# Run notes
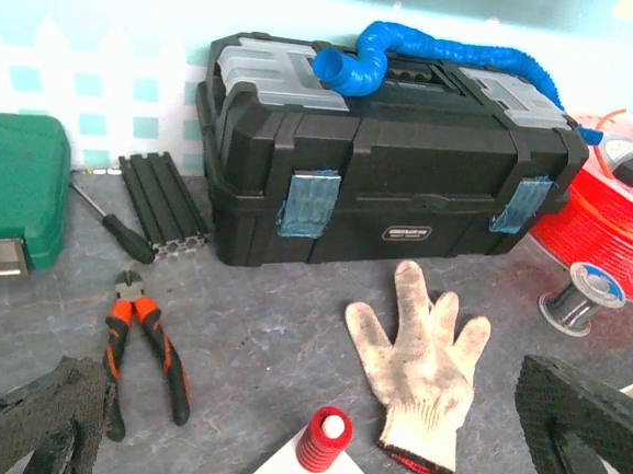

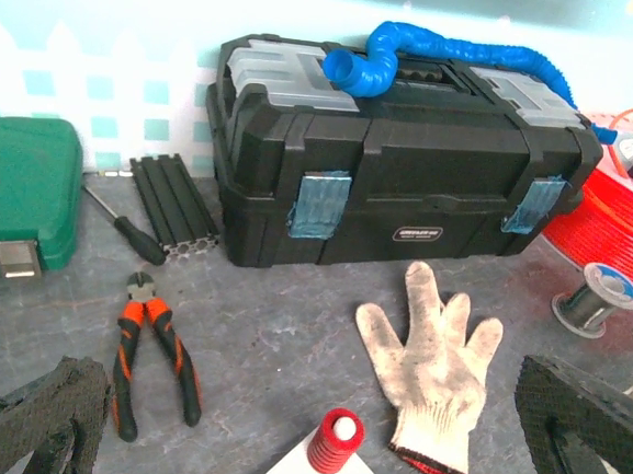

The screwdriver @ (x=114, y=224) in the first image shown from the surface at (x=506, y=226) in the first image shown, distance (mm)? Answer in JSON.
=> {"result_mm": 432}
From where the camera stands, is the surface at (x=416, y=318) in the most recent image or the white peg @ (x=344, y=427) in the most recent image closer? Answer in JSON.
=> {"result": "white peg @ (x=344, y=427) in the most recent image"}
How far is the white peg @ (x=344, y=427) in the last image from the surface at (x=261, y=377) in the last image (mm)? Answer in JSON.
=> {"result_mm": 114}
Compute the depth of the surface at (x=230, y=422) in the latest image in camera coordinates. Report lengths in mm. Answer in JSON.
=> {"result_mm": 342}
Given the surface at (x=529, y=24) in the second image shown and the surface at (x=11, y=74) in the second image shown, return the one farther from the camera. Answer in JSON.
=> {"result": "surface at (x=529, y=24) in the second image shown"}
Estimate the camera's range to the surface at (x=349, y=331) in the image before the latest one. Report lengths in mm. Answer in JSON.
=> {"result_mm": 431}
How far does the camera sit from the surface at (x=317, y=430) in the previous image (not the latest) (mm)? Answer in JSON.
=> {"result_mm": 285}
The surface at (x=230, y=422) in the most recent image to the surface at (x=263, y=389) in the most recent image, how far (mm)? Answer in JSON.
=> {"result_mm": 40}
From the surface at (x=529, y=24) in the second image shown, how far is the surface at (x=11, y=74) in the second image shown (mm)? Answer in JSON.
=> {"result_mm": 621}
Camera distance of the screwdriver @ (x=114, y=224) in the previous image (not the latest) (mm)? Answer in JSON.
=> {"result_mm": 446}
